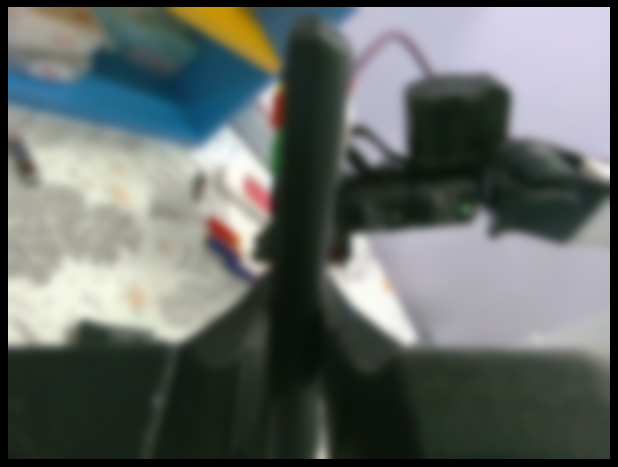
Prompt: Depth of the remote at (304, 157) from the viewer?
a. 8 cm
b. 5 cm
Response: a.

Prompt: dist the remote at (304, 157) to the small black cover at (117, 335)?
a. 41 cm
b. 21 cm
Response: b.

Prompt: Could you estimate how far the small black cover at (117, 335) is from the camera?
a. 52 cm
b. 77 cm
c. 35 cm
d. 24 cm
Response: d.

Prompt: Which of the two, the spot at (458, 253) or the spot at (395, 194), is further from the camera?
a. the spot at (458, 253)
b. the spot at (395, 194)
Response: a.

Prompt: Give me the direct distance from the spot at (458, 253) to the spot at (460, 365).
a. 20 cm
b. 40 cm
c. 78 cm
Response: c.

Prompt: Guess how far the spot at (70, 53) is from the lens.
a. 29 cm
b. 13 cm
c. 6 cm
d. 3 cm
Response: a.

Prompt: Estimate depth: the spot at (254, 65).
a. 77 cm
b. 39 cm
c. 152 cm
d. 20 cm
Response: b.

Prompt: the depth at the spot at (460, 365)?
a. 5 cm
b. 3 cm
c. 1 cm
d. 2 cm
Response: b.

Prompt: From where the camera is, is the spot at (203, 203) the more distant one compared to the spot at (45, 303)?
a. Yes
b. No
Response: a.

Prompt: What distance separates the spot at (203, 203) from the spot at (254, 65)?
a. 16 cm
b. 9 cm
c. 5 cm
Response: a.

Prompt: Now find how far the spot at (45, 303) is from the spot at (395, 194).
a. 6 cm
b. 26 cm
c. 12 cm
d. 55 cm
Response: b.

